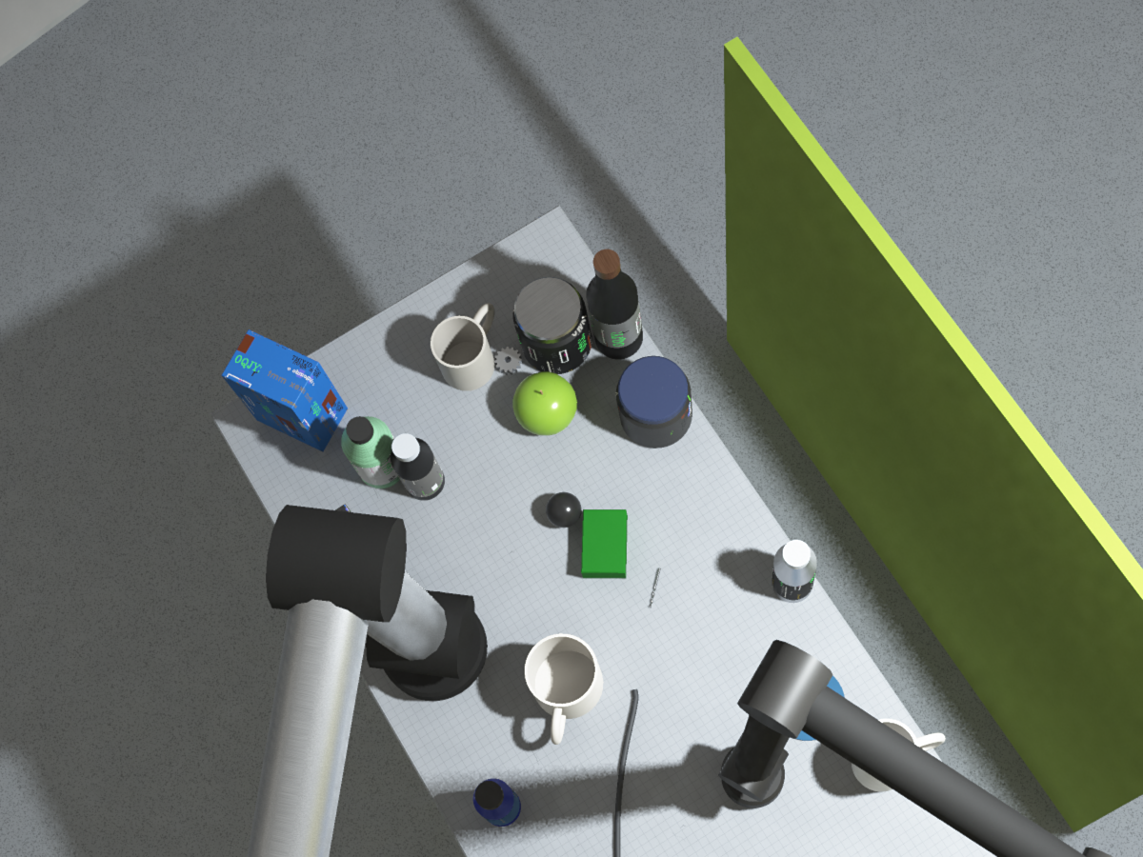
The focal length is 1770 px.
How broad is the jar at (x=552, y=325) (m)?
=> 0.08m
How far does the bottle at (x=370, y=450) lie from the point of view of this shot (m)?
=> 2.06m
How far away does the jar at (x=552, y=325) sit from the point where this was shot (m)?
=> 2.09m
